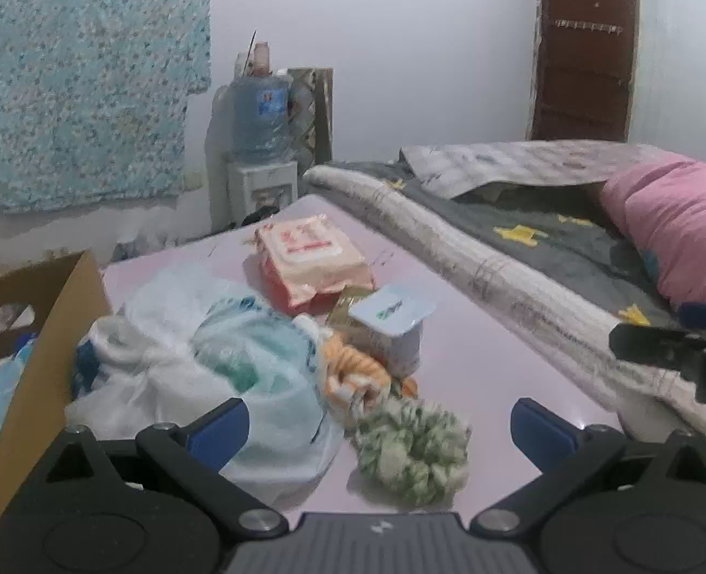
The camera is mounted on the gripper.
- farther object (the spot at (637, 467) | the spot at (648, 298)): the spot at (648, 298)
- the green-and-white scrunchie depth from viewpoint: 25.0 cm
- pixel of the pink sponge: not in this picture
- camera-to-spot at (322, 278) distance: 45.3 cm
